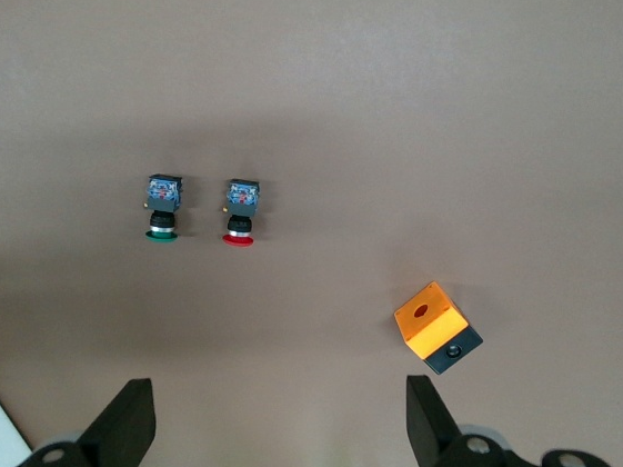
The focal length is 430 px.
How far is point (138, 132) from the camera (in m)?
0.513
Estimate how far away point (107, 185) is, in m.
0.532
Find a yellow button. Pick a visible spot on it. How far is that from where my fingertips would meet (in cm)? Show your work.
Where the fingertips would meet: pixel (280, 384), depth ≈ 16.4 cm
Yellow button: pixel (429, 320), depth ≈ 52.1 cm
Forward = object depth − fingertip depth = 52.1 − 16.4 = 35.7 cm
Right of the fingertips ≈ 15.6 cm
Down from the fingertips ≈ 5.3 cm
Total distance = √(forward² + right² + down²) = √(35.7² + 15.6² + 5.3²) = 39.3 cm
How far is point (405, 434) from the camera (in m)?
0.660
